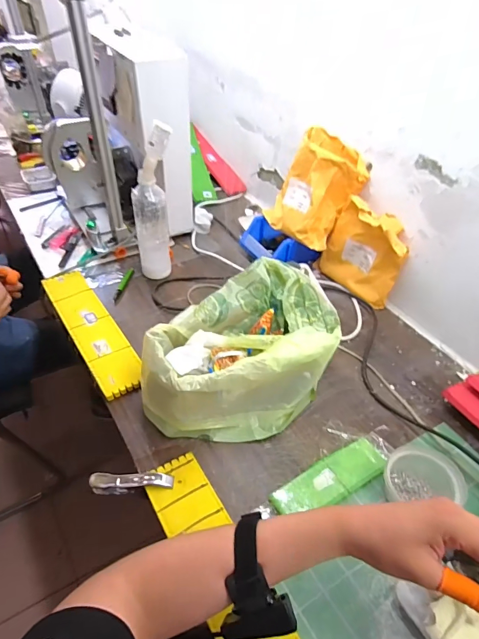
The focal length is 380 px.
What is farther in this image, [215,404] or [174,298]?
[174,298]

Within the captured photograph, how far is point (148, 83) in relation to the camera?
0.731 meters

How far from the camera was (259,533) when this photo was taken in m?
0.323

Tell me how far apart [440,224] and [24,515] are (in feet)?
4.039

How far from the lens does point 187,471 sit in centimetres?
49.7

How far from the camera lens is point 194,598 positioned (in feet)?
0.966

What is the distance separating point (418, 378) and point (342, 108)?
1.747 feet

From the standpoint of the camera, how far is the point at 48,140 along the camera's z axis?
0.876 m

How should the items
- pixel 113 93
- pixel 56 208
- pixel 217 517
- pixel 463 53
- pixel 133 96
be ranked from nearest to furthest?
1. pixel 217 517
2. pixel 463 53
3. pixel 133 96
4. pixel 113 93
5. pixel 56 208

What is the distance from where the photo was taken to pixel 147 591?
0.947 ft

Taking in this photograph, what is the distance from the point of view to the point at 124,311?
0.761 metres

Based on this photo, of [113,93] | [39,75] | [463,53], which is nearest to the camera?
[463,53]

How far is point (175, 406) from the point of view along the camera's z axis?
1.663 ft

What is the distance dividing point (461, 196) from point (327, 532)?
562mm

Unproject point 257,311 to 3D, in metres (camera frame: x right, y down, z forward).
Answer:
(0.029, -0.006, 0.642)

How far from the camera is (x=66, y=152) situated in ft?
3.282

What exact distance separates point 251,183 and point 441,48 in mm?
553

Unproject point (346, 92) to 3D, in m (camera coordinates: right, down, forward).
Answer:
(0.196, -0.408, 0.791)

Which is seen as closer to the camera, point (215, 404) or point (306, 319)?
point (215, 404)

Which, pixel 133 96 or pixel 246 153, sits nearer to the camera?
pixel 133 96

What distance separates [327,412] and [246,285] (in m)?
0.254

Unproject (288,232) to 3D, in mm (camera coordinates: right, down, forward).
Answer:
(101, -172, 836)

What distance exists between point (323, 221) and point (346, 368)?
1.033 feet
